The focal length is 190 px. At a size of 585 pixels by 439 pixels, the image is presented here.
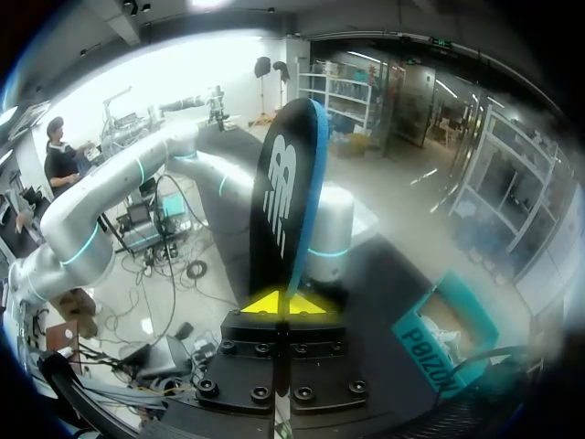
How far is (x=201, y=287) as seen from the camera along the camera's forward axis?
1.45m

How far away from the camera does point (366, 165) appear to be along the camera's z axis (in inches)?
122.25

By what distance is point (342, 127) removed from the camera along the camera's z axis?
11.672ft

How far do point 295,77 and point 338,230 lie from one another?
5186 mm

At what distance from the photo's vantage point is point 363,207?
2.797 ft

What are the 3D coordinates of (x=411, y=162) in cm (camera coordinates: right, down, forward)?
(266.9, -126.3, 334.8)

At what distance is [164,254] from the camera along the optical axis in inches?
64.76

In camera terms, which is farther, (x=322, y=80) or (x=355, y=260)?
(x=322, y=80)

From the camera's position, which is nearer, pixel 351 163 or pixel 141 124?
pixel 141 124

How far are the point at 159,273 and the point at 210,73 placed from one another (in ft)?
12.86

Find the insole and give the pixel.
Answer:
[284, 193]

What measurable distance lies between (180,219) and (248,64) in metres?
3.77

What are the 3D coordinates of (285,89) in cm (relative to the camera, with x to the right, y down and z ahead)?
(-2.2, -336.8, 408.6)

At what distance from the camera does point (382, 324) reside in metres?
0.55

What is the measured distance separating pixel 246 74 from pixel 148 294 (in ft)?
14.77

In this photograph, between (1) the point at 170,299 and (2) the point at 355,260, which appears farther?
(1) the point at 170,299

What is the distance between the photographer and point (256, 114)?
4257mm

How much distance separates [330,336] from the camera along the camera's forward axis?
2.80 inches
